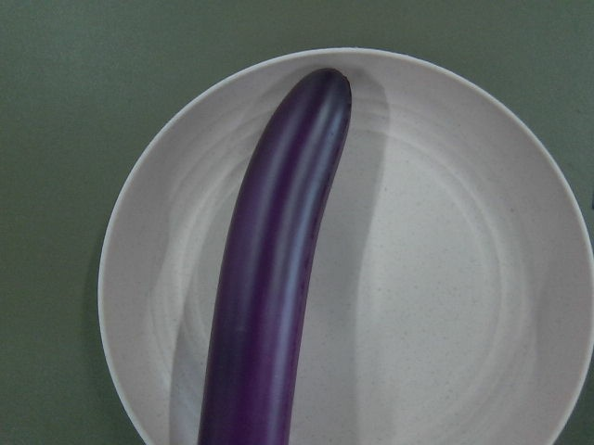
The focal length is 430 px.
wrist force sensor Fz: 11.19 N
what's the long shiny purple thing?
It's an eggplant, the long slender kind.
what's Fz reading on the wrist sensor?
Fz is reading 11.19 N.
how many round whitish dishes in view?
just one
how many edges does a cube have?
12 edges
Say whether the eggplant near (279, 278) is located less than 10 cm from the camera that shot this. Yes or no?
no
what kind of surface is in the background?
plain dark greenish-grey surface
